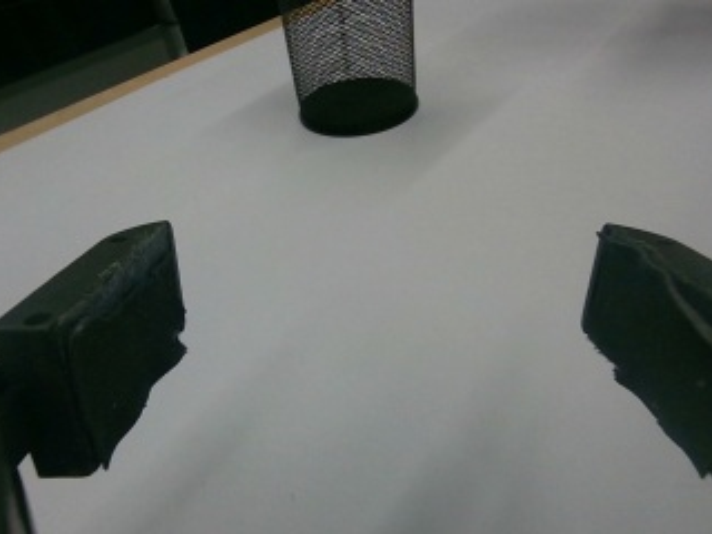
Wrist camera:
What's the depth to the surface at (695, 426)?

~7.3 cm

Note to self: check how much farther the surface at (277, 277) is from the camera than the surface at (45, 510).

~7.1 cm

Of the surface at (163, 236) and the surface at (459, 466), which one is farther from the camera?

the surface at (459, 466)

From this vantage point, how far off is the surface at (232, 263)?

~23.1 cm

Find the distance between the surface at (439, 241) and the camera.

~22.6 cm

